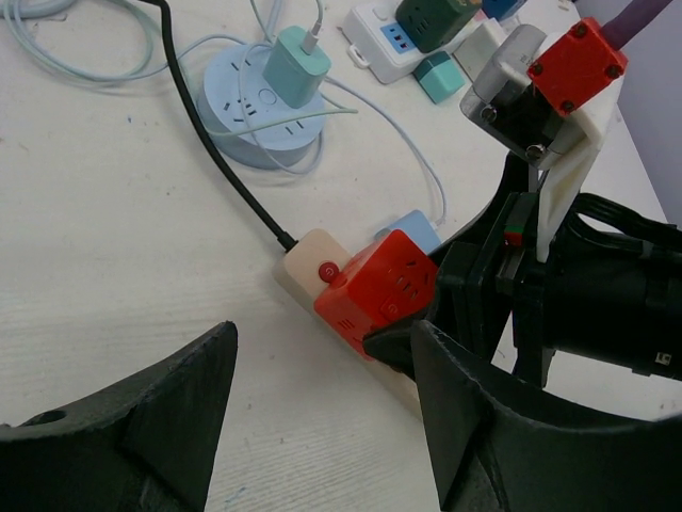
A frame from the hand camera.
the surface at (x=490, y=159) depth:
48 centimetres
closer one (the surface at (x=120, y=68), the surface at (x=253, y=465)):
the surface at (x=253, y=465)
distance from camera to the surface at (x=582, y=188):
56 centimetres
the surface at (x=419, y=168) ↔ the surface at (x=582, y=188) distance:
28 centimetres
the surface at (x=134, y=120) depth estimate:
30 centimetres
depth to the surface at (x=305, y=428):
29 centimetres
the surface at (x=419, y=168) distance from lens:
42 centimetres
